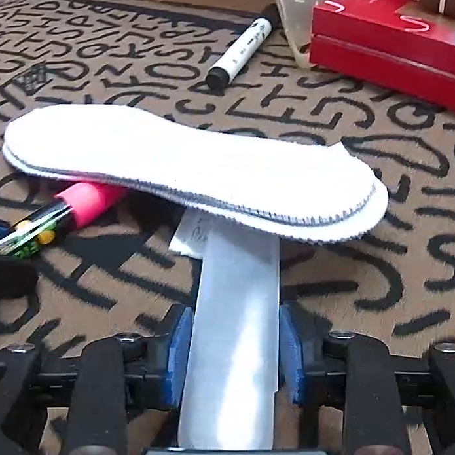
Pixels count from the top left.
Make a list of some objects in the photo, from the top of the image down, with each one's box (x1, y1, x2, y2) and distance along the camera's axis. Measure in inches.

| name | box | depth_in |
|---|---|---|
| black and white marker | [206, 4, 280, 91] | 12.5 |
| white insole | [4, 105, 377, 225] | 7.8 |
| white insole | [3, 148, 389, 243] | 6.7 |

